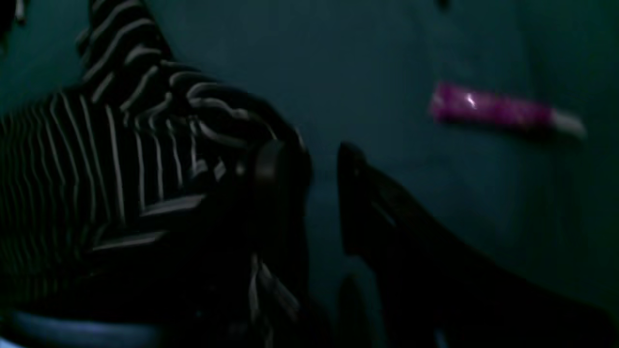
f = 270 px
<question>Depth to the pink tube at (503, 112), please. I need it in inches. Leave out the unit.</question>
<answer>7.1</answer>
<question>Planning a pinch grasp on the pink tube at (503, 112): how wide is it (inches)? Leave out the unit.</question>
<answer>0.8</answer>
